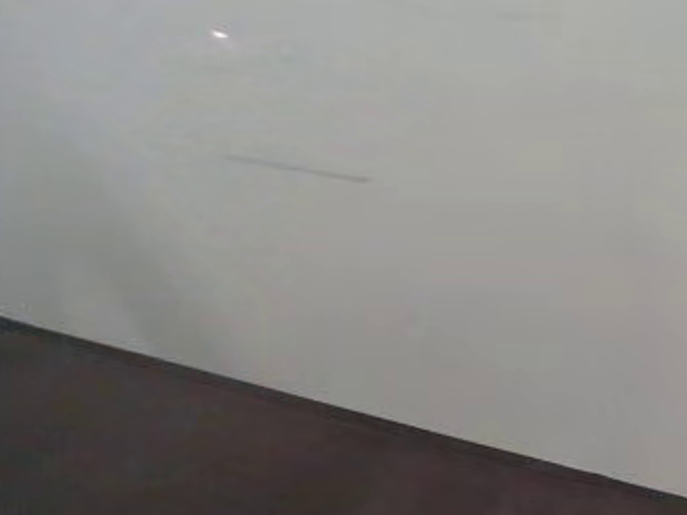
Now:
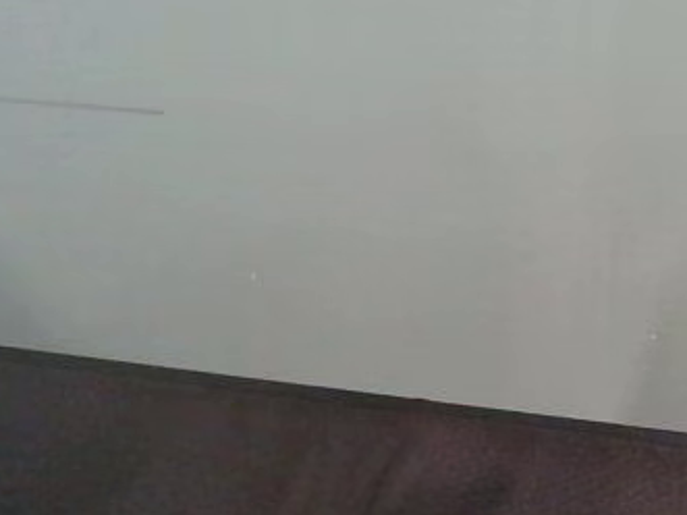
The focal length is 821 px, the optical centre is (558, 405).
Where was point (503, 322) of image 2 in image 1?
[642, 404]
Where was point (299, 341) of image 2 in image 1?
[447, 397]
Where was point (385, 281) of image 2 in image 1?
[536, 352]
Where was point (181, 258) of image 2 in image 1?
[355, 309]
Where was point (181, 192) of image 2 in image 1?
[367, 251]
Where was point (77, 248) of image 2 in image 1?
[266, 289]
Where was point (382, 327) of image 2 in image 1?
[527, 393]
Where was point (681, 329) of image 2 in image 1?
out of view
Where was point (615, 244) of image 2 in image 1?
out of view
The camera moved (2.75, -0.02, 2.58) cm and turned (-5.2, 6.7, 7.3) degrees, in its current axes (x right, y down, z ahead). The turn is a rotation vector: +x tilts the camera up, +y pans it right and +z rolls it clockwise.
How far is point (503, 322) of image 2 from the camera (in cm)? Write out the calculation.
Match in image 1: (642, 404)
Lens distortion: small
Without the rotation = (642, 404) rotated by (5.2, -6.7, -7.3) degrees = (541, 325)
Shift in x = 541 − 503 = 38 px
Pixels from centre = 541 − 558 = -17 px
Depth = (focal length × move right − pixels from centre × move ahead) ÷ shift = (821 × 2.75 − (-17) × 2.58) ÷ 38 = (2257.75 − (-43.86)) ÷ 38 = 2301.61 ÷ 38 = 60.6 cm
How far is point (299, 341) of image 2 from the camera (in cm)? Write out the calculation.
Match in image 1: (447, 397)
Lens distortion: small
Without the rotation = (447, 397) rotated by (5.2, -6.7, -7.3) degrees = (342, 342)
Shift in x = 342 − 299 = 43 px
Pixels from centre = 342 − 558 = -216 px
Depth = (focal length × move right − pixels from centre × move ahead) ÷ shift = (821 × 2.75 − (-216) × 2.58) ÷ 43 = (2257.75 − (-557.28)) ÷ 43 = 2815.03 ÷ 43 = 65.5 cm
